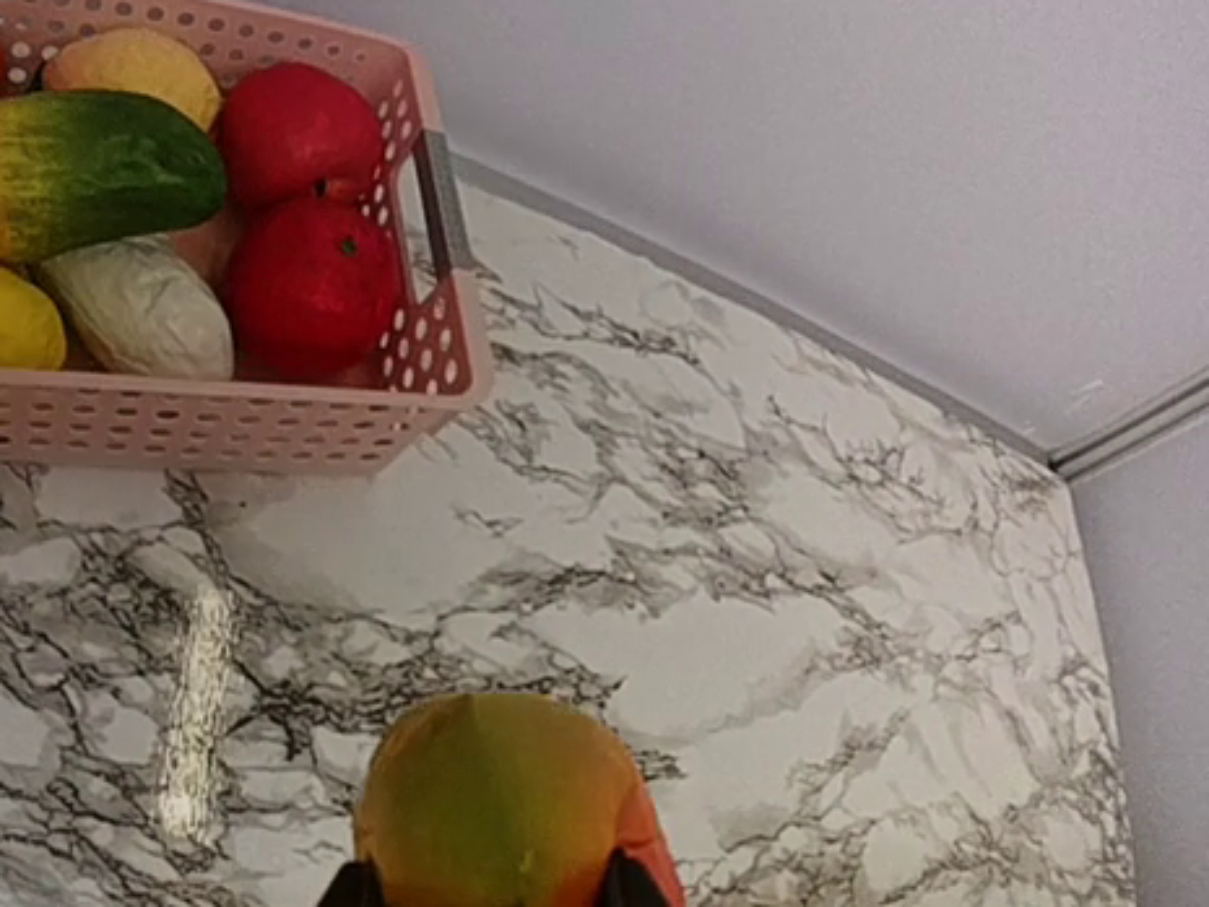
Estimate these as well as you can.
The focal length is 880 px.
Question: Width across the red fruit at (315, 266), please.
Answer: Best guess: 70 mm.

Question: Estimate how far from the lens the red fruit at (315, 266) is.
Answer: The red fruit at (315, 266) sits about 338 mm away.

